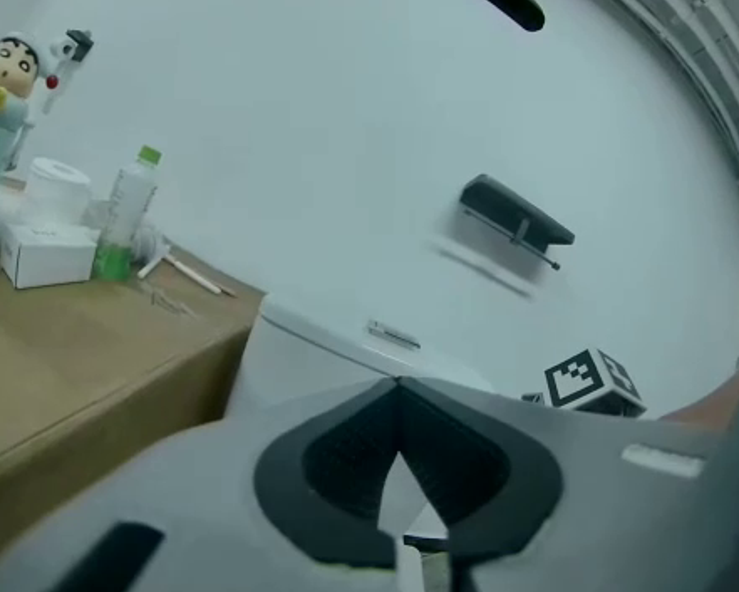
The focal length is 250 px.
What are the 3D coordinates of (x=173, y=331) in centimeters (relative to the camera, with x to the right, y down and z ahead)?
(-23.7, 4.9, 27.1)

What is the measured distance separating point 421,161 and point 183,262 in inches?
22.98

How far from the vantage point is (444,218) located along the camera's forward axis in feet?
1.84

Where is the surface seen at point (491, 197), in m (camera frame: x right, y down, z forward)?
(0.272, -0.216, 0.494)

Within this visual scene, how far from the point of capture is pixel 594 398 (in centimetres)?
17.3

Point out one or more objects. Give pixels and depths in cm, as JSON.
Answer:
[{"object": "tank", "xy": [347, 346], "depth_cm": 32.7}]

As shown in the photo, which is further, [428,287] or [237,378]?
[428,287]

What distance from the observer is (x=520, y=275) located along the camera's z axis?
588 mm

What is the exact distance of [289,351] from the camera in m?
0.33

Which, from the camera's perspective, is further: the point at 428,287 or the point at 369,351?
the point at 428,287

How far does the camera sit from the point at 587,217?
0.57 metres

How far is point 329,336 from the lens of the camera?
1.067 feet

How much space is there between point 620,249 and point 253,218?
3.585 ft

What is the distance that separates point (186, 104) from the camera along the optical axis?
49.2cm

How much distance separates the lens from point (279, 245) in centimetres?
55.5

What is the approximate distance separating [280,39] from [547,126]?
2.670 feet

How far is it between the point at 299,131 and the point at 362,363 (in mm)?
536

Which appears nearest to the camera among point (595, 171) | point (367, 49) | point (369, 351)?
point (369, 351)
